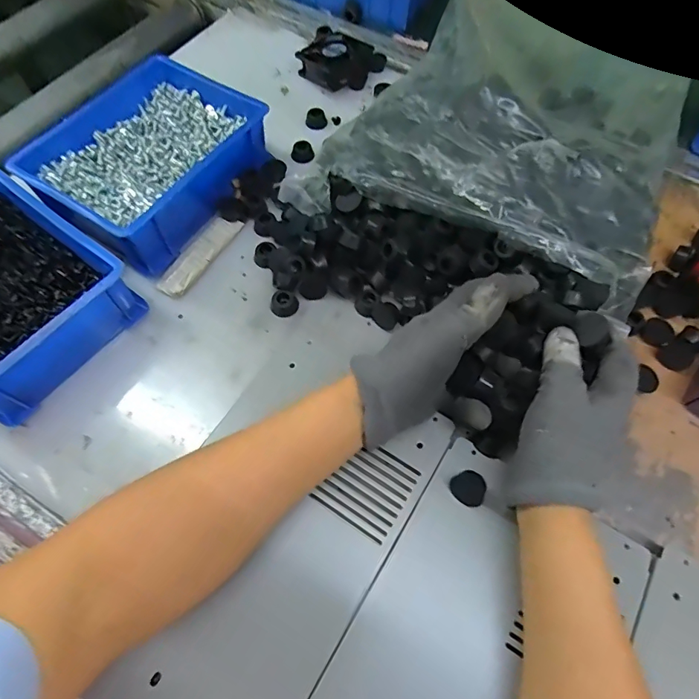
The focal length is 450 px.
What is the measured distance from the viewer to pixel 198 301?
405mm

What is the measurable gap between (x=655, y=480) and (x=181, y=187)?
44.9cm

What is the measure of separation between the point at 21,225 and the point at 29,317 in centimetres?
9.6

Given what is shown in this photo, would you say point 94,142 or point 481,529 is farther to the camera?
point 94,142

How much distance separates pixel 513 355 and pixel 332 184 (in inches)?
8.53

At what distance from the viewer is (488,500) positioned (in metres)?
0.32

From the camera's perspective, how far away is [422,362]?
284mm

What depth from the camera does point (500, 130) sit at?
39.0 cm

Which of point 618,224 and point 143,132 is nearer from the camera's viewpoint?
point 618,224

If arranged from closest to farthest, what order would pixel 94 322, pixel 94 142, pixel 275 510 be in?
pixel 275 510, pixel 94 322, pixel 94 142

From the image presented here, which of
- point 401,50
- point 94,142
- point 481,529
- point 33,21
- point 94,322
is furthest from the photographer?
point 33,21

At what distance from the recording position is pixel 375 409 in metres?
0.29

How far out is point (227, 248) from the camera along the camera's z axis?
43.1 cm

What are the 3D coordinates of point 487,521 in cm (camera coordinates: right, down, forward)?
(9.6, 12.0, 31.4)

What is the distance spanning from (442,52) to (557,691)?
0.61 metres

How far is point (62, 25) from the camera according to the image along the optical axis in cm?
66.3

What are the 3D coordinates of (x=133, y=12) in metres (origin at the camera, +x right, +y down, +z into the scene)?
(-0.348, -0.543, 0.724)

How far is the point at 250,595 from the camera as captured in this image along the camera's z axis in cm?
45.1

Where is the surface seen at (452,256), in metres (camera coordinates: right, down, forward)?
(0.090, -0.081, 0.392)

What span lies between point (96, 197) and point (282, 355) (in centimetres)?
22.3

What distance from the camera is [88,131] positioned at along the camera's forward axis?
16.90 inches

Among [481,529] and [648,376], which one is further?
[648,376]

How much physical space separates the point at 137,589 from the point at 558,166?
0.43m
